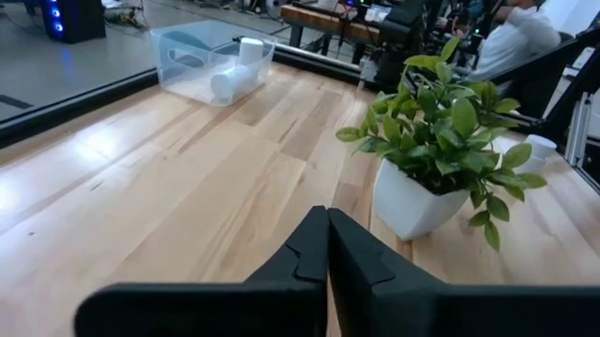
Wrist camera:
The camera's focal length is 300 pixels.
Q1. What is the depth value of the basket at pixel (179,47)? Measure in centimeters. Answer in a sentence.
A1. The camera sees the basket at pixel (179,47) at a depth of 44.7 cm.

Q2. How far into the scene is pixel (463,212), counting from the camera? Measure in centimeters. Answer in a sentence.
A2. From where the picture was taken, pixel (463,212) is about 37.8 cm away.

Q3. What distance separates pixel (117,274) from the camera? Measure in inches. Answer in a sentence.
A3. From the viewpoint of this photo, pixel (117,274) is 8.8 in away.

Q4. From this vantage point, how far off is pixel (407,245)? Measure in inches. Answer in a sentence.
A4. Pixel (407,245) has a depth from the camera of 12.2 in.

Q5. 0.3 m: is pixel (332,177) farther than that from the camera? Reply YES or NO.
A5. YES.

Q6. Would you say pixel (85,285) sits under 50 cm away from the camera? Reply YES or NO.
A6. YES.

